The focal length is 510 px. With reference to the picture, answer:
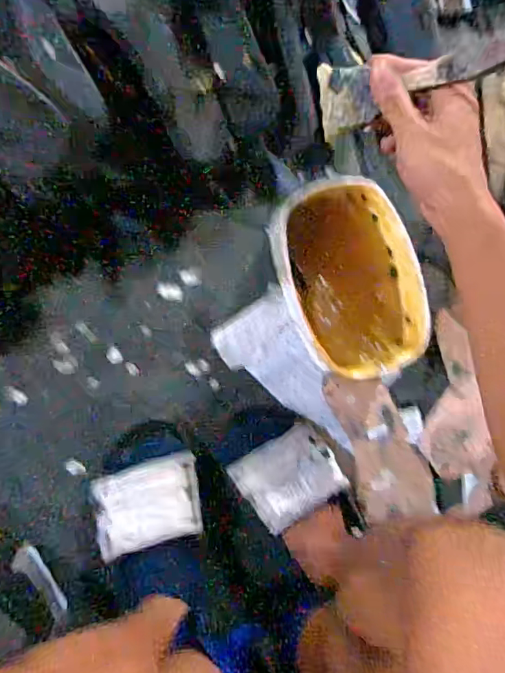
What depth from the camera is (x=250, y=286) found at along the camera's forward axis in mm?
570

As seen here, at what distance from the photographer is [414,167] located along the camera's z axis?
0.373 meters

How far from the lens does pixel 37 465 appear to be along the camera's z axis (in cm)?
55.5

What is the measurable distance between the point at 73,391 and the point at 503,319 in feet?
1.414

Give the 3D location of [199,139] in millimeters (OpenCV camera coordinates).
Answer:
(-54, -203, 528)

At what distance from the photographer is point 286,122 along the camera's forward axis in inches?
20.82

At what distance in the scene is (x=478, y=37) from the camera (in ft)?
2.017

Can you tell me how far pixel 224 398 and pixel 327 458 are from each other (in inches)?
5.17

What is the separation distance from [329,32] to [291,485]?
478 millimetres

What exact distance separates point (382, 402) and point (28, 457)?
397mm

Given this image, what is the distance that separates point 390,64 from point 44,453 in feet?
1.637

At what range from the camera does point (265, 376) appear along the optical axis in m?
0.578

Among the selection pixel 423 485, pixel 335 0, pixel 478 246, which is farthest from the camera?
pixel 423 485

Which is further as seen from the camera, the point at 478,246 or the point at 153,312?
the point at 153,312

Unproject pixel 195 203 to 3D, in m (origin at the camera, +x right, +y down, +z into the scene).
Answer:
(-0.062, -0.143, 0.551)

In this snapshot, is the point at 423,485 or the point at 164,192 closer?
the point at 164,192

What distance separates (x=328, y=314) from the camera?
55.6 centimetres

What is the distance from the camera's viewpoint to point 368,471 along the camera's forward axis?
1.949 ft

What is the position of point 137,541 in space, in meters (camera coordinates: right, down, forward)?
(-0.116, 0.207, 0.517)

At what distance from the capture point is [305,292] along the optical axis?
558 millimetres

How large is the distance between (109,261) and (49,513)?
0.280 m

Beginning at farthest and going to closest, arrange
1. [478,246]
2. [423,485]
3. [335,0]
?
1. [423,485]
2. [335,0]
3. [478,246]

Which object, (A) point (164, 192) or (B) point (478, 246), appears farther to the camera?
(A) point (164, 192)
